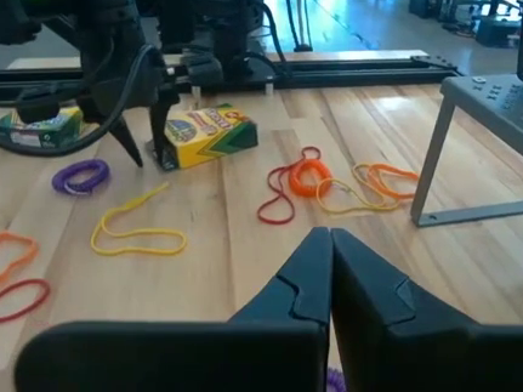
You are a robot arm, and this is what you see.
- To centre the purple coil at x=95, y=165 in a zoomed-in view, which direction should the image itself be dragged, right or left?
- Right
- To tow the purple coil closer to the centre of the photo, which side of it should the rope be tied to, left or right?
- Right
